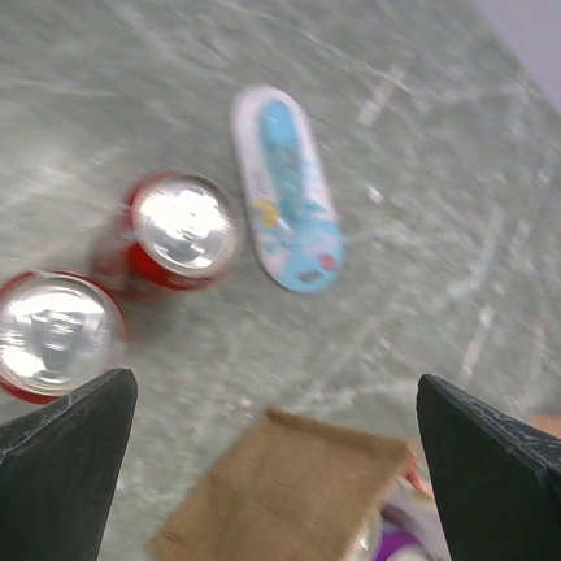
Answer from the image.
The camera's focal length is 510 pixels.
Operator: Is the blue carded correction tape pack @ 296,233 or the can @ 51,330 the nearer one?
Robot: The can is closer to the camera.
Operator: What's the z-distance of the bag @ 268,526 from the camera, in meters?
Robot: I'd estimate 0.283 m.
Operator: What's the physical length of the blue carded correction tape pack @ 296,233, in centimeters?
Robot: I'd guess 17.2 cm.
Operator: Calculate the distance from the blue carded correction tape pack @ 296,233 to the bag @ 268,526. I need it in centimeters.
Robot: roughly 23.0 cm
